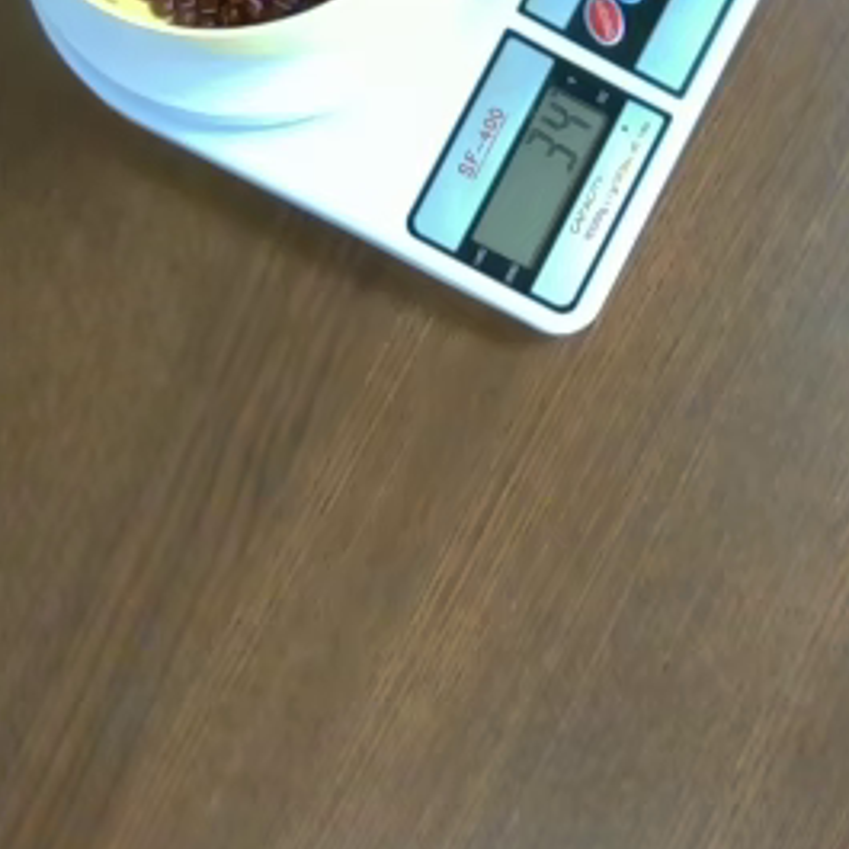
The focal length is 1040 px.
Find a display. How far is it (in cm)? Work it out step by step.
Pixel: (555, 148)
Endpoints: (499, 251), (582, 100)
Apparent span = sqrt((582 - 499)^2 + (251 - 100)^2) = 172 px
True span ≈ 5.2 cm
Distance = focal length * true span / apparent span = 1040 * 5.2 / 172 = 31.4 cm
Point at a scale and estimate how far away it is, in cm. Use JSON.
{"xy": [491, 152], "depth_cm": 30.6}
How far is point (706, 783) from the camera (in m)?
0.306
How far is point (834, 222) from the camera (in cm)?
31.8
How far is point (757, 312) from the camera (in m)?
0.317
